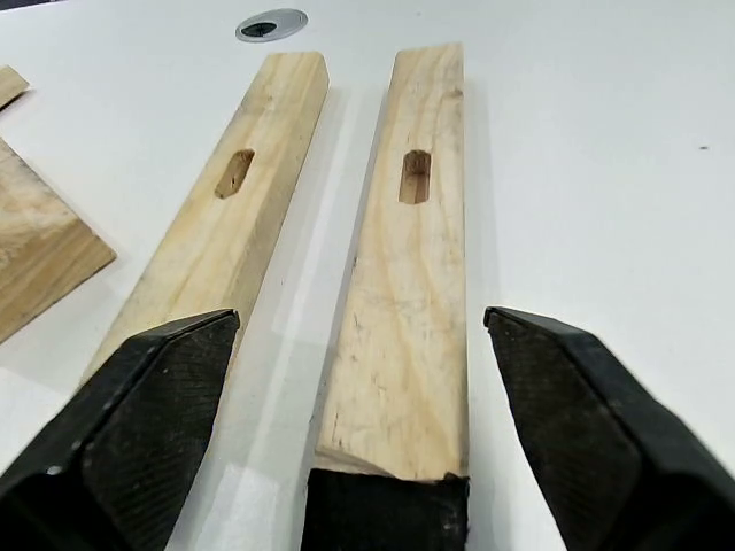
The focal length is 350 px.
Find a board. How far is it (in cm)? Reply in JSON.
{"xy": [210, 261], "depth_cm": 12.4}
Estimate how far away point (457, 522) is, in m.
0.073
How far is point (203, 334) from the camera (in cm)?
8.2
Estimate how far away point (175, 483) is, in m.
0.069
